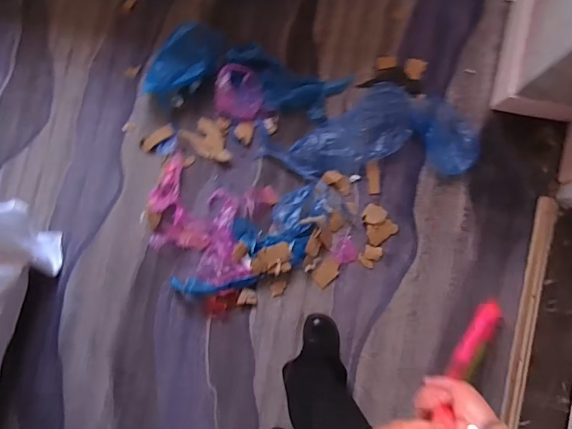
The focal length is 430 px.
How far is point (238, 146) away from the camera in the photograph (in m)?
1.252

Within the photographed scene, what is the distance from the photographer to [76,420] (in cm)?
120.7

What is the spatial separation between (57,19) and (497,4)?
1.311 meters

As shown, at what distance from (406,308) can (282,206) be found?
0.437 m

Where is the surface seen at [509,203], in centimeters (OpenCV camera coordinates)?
(60.3, -2.9, 119.5)

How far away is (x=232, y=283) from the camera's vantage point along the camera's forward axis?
121.3 centimetres

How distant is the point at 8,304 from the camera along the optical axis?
109.6cm

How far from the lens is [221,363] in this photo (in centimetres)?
120.6

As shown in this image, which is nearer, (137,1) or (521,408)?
(521,408)

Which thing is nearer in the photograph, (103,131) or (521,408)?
(521,408)

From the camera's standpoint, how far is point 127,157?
1269mm

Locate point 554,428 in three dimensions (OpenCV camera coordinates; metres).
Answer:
(0.694, 0.556, 1.150)

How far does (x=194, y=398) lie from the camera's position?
3.931 feet

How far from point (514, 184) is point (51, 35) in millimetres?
1454

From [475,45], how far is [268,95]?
59.5cm

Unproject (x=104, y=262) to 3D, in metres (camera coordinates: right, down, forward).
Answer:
(-0.545, 0.145, 1.254)

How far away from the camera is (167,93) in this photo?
4.086 feet

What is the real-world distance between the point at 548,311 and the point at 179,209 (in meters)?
1.042

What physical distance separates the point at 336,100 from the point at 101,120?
2.345 ft

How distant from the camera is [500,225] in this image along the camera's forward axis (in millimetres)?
1191
